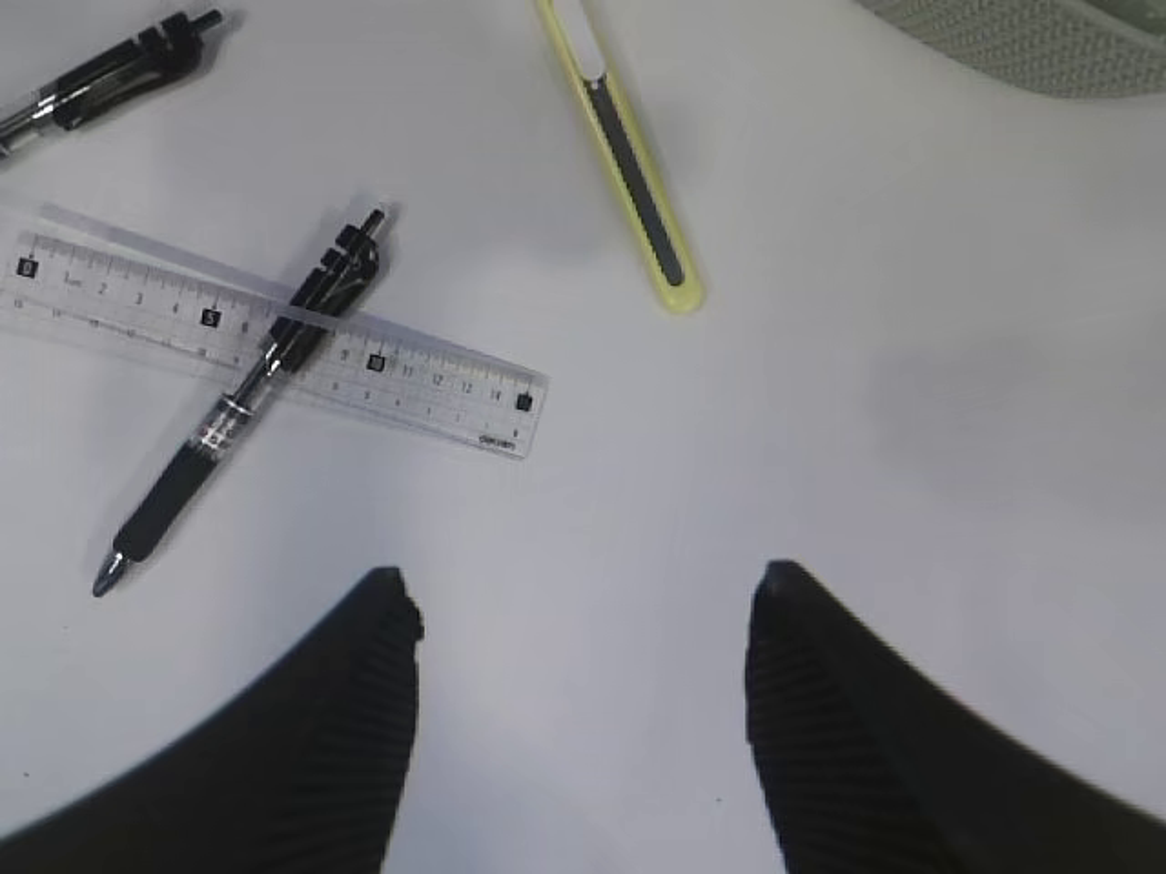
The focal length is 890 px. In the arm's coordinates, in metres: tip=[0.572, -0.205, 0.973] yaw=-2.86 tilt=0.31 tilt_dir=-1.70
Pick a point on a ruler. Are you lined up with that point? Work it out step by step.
Ruler: pixel (421, 383)
Where the gripper would land: (499, 404)
Offset right in the picture ≈ -0.025 m
Offset up in the picture ≈ 0.008 m
Picture right, in the arm's axes = (cos(yaw), sin(yaw)) = (cos(-2.86), sin(-2.86)) = (-0.961, -0.278)
Picture up, in the arm's axes = (-sin(yaw), cos(yaw)) = (0.278, -0.961)
Move = offset right × picture right + offset up × picture up = -0.025 × (-0.961, -0.278) + 0.008 × (0.278, -0.961) = (0.026, -0.001) m
New position = tip + move = (0.572, -0.205) + (0.026, -0.001) = (0.598, -0.206) m
Distance to move = √(0.026² + (-0.001)²) = 0.026 m
Lined up (within 0.02 m)? 0.026 ≥ 0.02, so no
